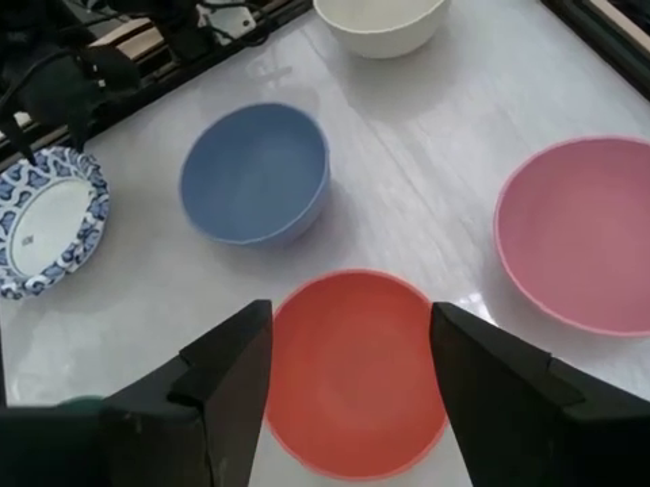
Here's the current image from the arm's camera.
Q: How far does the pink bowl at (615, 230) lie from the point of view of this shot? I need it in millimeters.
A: 354 millimeters or so.
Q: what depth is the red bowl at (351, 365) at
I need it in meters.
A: 0.375 meters, roughly.
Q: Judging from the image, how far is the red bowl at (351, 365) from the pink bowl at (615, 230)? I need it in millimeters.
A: I get 240 millimeters.
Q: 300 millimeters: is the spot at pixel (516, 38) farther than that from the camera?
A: Yes.
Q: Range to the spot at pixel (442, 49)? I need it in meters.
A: It's roughly 0.502 meters from the lens.
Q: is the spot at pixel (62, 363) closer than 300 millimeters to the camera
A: No.
